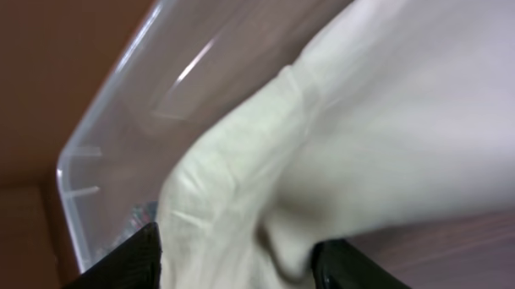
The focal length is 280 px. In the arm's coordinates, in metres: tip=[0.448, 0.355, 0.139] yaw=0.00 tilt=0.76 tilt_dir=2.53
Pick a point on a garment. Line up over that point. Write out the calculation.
Garment: at (365, 146)
Going straight down, the gripper lands at: (344, 186)
Gap right in the picture ≈ 0.010 m
Gap up in the picture ≈ 0.026 m
Picture right, in the arm's axes = (cos(yaw), sin(yaw)) = (cos(0.00), sin(0.00)) = (1.000, 0.000)
Picture up, in the arm's axes = (-sin(yaw), cos(yaw)) = (0.000, 1.000)
Move = gap right * picture right + gap up * picture up = 0.010 * (1.000, 0.000) + 0.026 * (0.000, 1.000) = (0.010, 0.026) m
New position = tip + move = (0.448, 0.355) + (0.010, 0.026) = (0.458, 0.381) m
Distance to move = sqrt(0.010^2 + 0.026^2) = 0.028 m
Lined up to begin with (within 0.02 m)? 0.028 >= 0.02, so no
